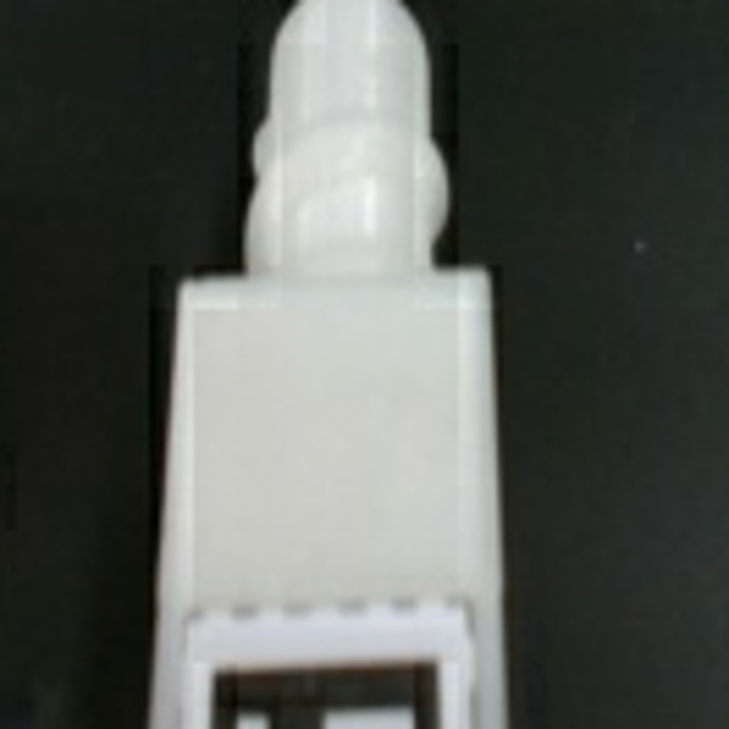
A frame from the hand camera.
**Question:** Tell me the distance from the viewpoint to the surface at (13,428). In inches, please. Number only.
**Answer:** 4.6

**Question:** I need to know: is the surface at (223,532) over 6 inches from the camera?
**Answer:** no

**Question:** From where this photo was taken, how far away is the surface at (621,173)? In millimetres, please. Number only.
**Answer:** 121

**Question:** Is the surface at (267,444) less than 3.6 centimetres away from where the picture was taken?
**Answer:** no

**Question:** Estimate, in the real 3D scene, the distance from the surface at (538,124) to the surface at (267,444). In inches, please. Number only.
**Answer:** 2.3

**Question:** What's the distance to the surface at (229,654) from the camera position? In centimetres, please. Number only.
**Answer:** 7.6

